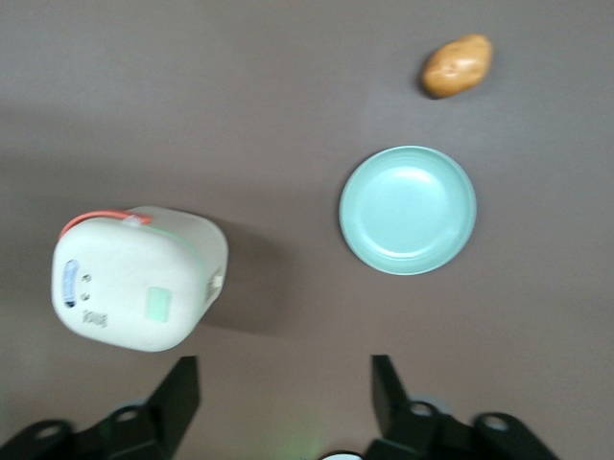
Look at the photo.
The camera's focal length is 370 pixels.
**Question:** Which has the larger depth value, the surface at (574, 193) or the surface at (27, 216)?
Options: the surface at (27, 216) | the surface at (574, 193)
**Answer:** the surface at (27, 216)

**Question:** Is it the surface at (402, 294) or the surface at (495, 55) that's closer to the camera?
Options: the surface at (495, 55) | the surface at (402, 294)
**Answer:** the surface at (495, 55)

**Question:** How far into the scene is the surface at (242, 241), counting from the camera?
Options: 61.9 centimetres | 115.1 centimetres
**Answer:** 61.9 centimetres

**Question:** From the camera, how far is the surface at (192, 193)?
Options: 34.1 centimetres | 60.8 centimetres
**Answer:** 60.8 centimetres

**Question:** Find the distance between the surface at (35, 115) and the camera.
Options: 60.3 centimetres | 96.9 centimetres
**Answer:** 60.3 centimetres

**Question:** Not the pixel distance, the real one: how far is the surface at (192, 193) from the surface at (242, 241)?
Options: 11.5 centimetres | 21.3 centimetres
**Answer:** 11.5 centimetres

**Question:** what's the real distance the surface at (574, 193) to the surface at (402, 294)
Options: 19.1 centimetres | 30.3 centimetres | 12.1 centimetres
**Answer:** 30.3 centimetres

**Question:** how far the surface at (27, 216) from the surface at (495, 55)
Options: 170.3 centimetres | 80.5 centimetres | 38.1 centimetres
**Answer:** 80.5 centimetres

